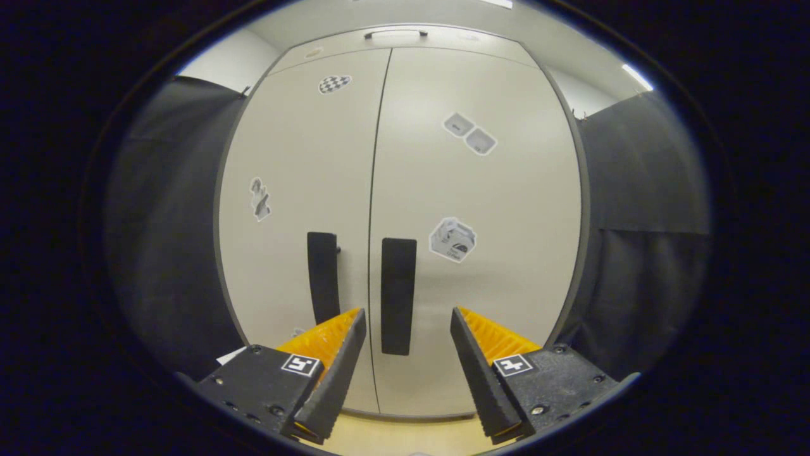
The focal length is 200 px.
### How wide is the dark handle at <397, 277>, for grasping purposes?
The real-world width of the dark handle at <397, 277> is close to 31 mm.

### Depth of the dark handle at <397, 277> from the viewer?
From the lens, the dark handle at <397, 277> is about 184 mm away.

